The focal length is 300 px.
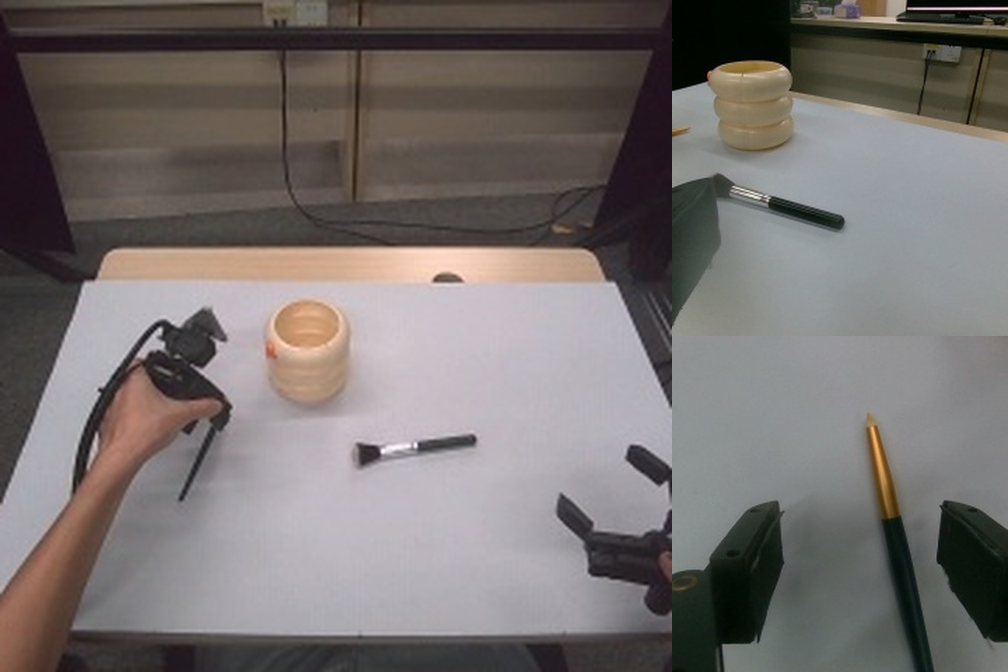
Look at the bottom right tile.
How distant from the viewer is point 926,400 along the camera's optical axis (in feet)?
0.395

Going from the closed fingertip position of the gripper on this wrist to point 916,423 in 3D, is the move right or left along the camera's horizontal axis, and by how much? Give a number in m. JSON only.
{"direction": "right", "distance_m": 0.023}

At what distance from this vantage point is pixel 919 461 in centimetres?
12.1

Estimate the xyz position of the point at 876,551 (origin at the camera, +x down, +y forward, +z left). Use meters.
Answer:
(0.019, 0.123, -0.015)

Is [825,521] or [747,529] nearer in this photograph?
[747,529]

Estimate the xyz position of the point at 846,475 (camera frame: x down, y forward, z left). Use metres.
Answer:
(-0.011, 0.121, -0.002)

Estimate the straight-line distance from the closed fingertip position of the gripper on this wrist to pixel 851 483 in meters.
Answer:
0.017

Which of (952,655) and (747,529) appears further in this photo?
(952,655)

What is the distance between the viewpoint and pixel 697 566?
0.122 meters

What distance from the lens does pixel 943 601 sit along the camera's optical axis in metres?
0.125

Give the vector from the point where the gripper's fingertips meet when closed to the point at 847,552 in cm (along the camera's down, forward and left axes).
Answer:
(1.2, 0.9, 0.4)

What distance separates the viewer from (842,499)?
12.1cm

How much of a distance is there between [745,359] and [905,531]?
0.093 m

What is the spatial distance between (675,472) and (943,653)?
131 mm

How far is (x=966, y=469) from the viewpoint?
0.122 m

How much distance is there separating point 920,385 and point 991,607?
86 mm

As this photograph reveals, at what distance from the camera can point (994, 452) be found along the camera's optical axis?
122 millimetres

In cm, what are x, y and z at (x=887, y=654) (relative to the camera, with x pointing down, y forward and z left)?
(6.2, 12.5, -1.9)

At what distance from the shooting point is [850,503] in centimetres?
12.2

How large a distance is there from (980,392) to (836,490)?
0.226ft

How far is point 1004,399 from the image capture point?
12.1 centimetres

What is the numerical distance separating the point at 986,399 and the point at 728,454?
0.104 m

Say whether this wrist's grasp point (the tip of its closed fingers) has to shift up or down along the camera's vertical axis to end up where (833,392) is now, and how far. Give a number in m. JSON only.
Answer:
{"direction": "up", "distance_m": 0.051}

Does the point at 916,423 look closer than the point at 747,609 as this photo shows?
No
